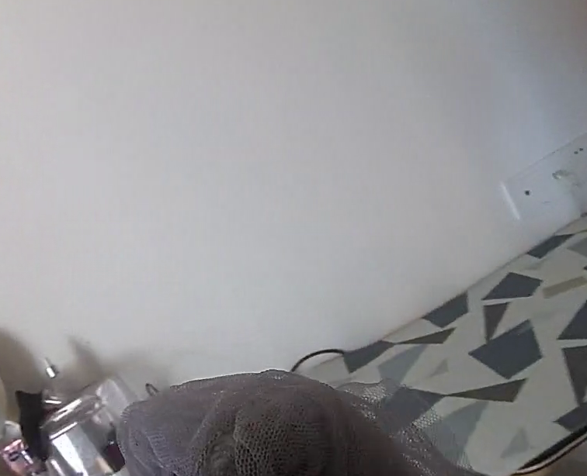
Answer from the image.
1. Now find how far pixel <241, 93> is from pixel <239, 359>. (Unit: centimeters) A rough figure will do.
54 centimeters
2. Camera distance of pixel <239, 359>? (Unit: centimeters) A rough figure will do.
117 centimeters
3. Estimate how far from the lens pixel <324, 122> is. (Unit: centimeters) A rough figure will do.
117 centimeters
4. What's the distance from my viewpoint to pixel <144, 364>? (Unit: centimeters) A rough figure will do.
116 centimeters
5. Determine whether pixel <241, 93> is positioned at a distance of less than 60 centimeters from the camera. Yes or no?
no
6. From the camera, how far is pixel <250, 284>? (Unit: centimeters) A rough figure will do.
117 centimeters
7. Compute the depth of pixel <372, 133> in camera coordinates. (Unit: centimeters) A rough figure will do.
118 centimeters
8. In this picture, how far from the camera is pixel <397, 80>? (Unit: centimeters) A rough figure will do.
118 centimeters
